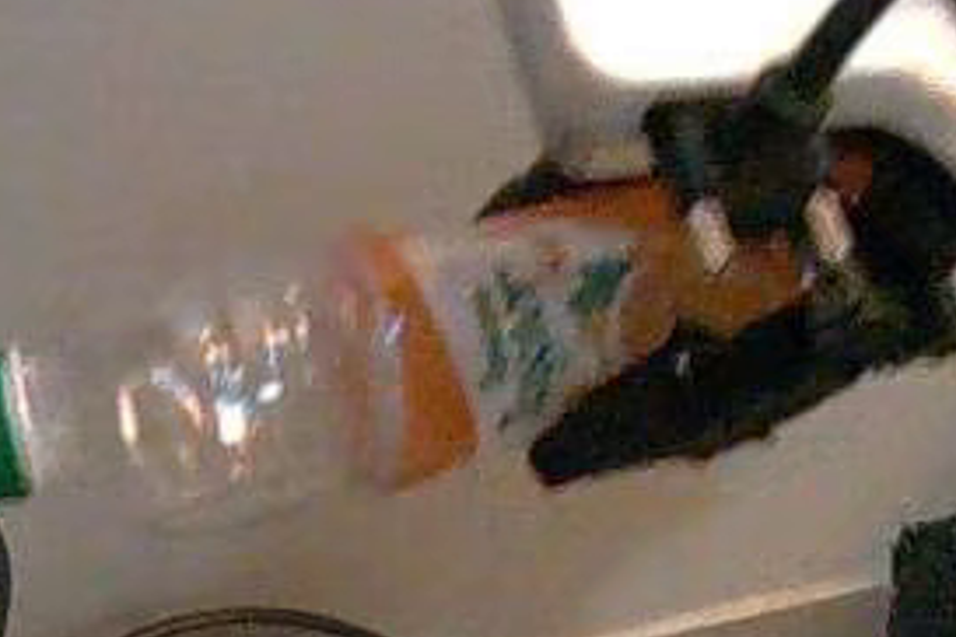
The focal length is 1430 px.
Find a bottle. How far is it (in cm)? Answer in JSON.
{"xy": [362, 369], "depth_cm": 25.5}
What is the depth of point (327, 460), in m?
0.266
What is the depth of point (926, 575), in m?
0.097
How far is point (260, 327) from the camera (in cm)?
25.9
